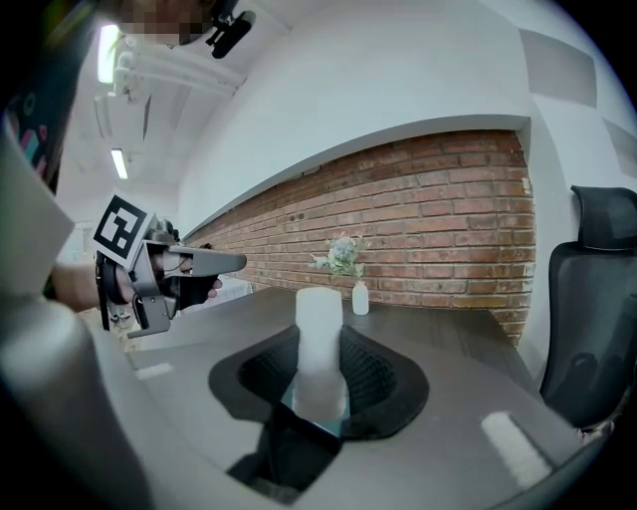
Query: distance from camera to the spot at (383, 261)?
Result: About 23.3 in.
Query: distance from camera to the cylinder at (318, 334)?
Result: About 3.8 in.
Query: distance from camera to the spot at (276, 253)?
Result: About 38.2 in.
